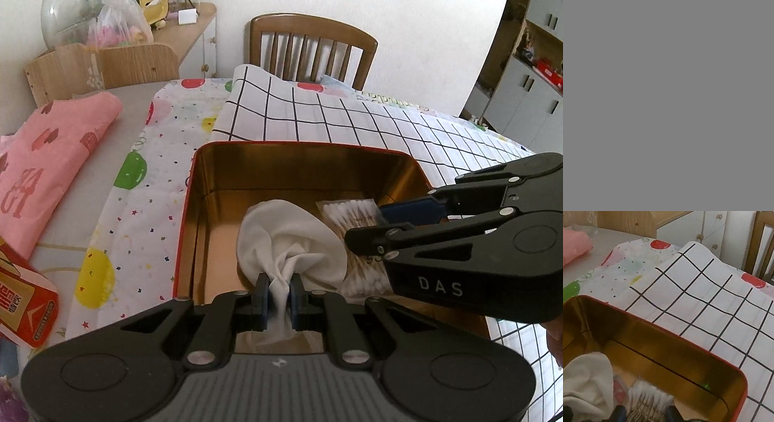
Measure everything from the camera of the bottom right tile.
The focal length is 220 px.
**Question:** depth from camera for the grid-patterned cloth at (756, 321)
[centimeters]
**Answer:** It's 29.0 cm away.

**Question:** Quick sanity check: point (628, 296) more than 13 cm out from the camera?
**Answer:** Yes.

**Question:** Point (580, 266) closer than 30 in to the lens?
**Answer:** Yes.

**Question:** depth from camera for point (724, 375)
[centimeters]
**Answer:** About 17.3 cm from the camera.

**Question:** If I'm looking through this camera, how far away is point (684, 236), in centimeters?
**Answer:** Around 60.8 cm.

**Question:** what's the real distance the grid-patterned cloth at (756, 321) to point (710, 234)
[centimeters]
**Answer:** Straight line: 59.9 cm.

